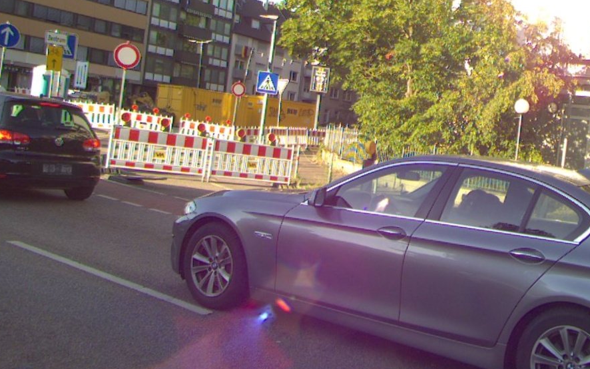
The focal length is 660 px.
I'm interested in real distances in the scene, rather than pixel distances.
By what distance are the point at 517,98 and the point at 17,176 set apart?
35.5 ft

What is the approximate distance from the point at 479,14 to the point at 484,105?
7.83 ft

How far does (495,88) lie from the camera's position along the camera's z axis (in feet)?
58.7

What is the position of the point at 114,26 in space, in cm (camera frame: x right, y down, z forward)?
(-1743, -1523, 6973)

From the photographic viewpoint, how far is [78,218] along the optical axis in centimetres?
950

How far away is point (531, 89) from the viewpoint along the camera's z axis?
15.3 m

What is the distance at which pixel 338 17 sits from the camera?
71.1 ft

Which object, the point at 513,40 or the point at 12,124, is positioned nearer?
the point at 12,124

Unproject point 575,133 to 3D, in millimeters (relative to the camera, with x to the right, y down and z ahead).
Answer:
(8523, -1463, 18912)

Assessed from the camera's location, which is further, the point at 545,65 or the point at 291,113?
the point at 291,113

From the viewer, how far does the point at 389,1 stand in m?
19.7

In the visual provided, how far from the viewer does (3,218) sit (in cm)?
891

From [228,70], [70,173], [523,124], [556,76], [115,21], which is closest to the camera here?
[70,173]

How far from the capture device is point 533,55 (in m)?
17.5

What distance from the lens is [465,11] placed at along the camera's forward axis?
60.9 ft

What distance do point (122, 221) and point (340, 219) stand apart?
5445mm

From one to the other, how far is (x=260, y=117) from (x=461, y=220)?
155 ft

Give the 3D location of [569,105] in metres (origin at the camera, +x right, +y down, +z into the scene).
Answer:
(8.40, -2.31, 18.97)

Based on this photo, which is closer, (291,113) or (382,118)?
(382,118)

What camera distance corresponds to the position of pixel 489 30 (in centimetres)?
1697

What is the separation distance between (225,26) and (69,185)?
72201 millimetres

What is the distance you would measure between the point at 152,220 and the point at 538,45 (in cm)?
1194

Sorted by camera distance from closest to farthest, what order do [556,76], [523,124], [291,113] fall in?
[523,124] → [556,76] → [291,113]
